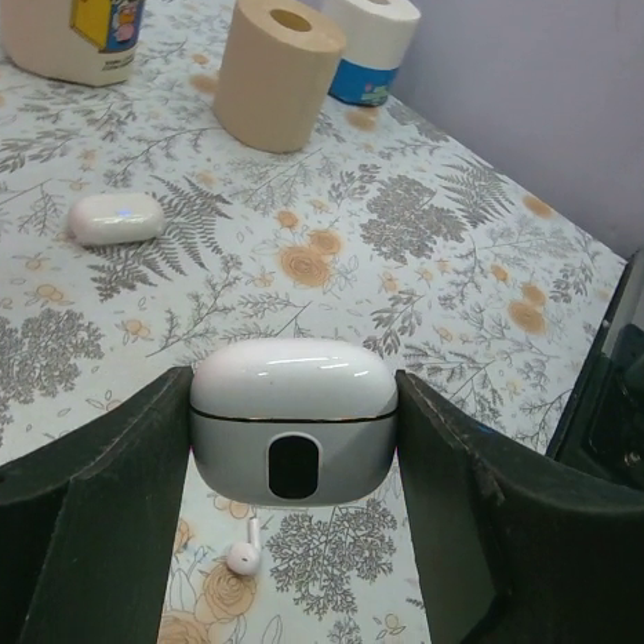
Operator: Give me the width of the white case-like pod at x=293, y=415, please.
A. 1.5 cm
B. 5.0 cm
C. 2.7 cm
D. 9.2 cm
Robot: B
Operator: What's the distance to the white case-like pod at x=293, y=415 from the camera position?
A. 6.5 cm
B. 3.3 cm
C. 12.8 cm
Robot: C
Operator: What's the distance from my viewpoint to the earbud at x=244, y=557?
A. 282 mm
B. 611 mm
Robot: A
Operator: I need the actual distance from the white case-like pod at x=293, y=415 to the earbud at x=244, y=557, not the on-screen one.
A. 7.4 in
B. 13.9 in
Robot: A
